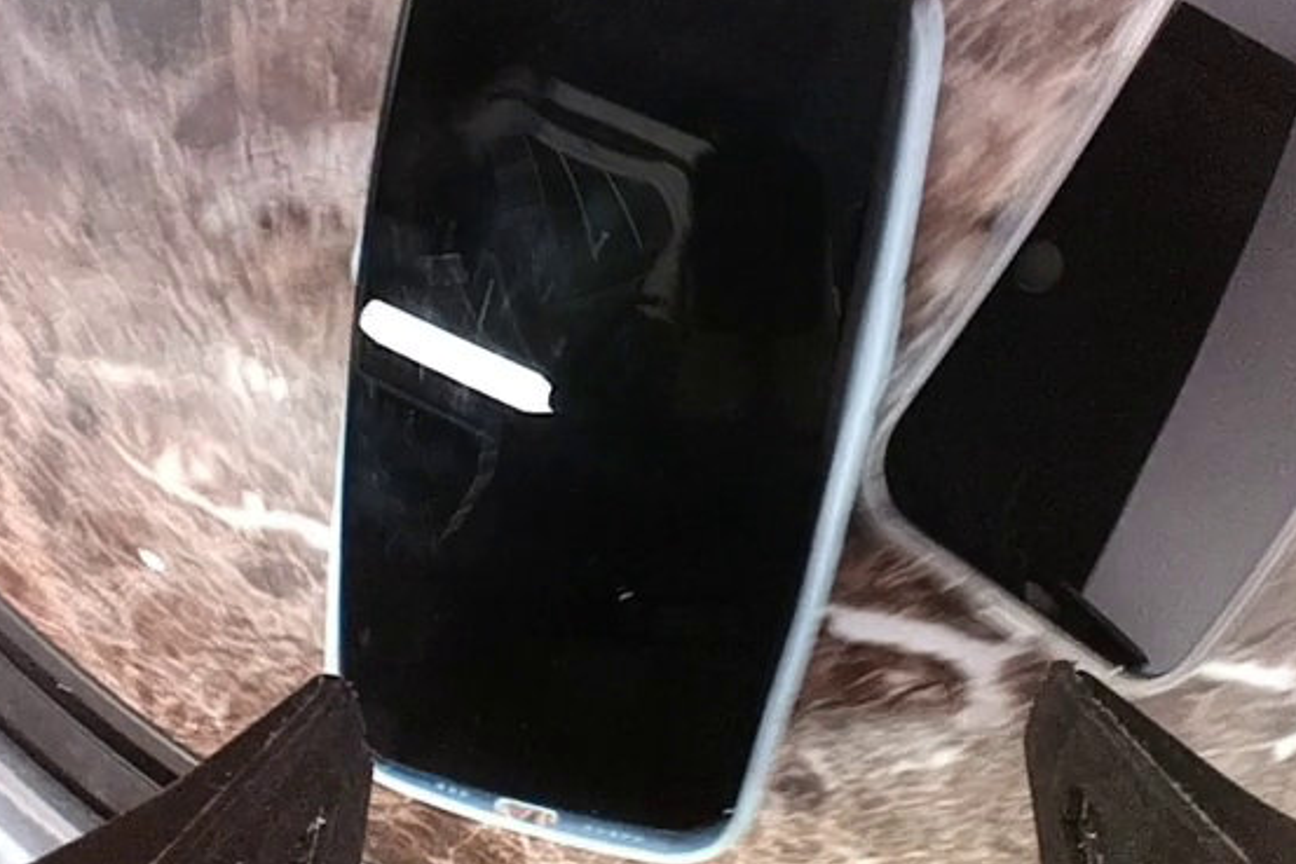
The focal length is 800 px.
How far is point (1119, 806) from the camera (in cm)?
7.2
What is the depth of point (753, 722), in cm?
11.5
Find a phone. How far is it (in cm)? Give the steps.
Position in the image: (659, 113)
Opposite edges: (356, 319), (873, 411)
Span in pixels = sqrt((873 - 356)**2 + (411 - 319)**2) = 525 px
Real span ~ 7.6 cm
Depth = focal length * real span / span in pixels = 800 * 7.6 / 525 = 11.6 cm
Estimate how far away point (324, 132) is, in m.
0.125
